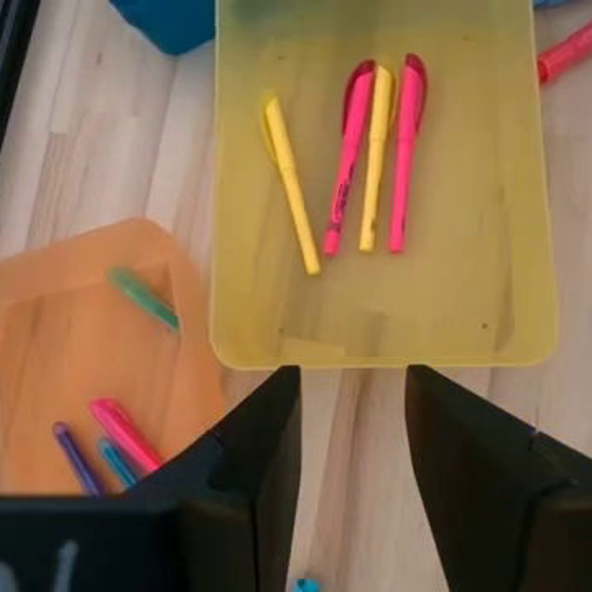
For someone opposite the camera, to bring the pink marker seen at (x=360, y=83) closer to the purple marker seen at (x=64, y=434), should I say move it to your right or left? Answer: Right.
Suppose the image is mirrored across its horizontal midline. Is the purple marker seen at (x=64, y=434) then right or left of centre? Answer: Left.
